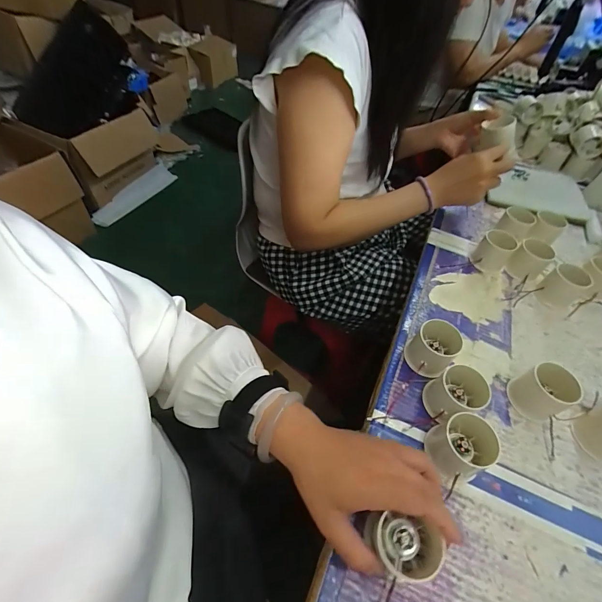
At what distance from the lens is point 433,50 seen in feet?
1.385

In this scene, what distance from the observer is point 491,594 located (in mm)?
267

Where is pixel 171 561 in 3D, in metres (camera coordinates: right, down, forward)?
(-0.111, 0.225, 0.283)

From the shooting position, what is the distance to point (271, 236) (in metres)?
0.679

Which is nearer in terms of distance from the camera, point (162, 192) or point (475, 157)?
point (475, 157)

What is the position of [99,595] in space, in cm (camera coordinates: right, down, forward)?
(-11.5, 16.9, 18.9)

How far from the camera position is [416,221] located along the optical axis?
75.6cm

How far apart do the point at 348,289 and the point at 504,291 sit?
0.886 ft

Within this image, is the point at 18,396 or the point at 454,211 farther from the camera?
the point at 454,211

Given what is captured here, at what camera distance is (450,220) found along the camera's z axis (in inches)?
23.73

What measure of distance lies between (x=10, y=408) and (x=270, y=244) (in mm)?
553

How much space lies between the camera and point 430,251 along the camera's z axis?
54.5 centimetres

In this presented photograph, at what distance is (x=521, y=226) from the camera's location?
0.548 meters

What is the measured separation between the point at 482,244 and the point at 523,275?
0.082m

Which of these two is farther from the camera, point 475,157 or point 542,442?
point 475,157

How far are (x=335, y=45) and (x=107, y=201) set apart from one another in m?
1.638

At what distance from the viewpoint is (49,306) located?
0.592 ft

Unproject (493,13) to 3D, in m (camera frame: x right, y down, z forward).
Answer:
(0.669, -0.996, 1.102)

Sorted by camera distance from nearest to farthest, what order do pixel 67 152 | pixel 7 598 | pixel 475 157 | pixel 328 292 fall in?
pixel 7 598, pixel 475 157, pixel 328 292, pixel 67 152

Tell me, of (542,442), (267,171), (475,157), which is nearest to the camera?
(542,442)

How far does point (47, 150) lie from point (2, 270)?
1.493 meters

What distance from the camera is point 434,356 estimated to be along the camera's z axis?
38.0 cm

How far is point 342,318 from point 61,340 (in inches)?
21.26
